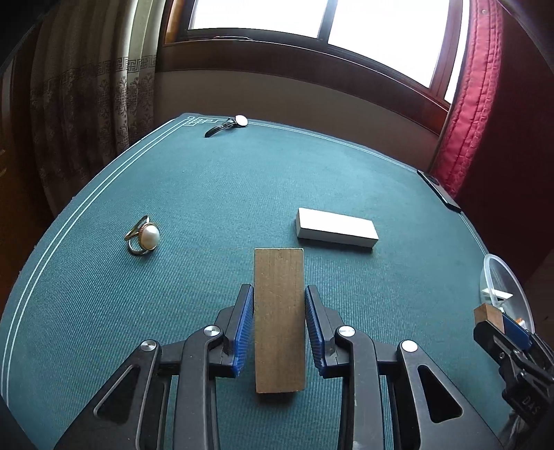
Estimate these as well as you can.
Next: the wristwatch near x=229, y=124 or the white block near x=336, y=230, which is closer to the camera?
The white block

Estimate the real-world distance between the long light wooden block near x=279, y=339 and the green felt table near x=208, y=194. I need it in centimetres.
18.8 centimeters

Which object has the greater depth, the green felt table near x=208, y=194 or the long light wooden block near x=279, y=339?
The green felt table

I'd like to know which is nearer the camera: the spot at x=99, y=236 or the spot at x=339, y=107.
The spot at x=99, y=236

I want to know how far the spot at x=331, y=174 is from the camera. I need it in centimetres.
32.9 centimeters

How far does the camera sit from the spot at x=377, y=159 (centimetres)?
45.1 centimeters

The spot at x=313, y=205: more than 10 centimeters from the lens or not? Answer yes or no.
Yes

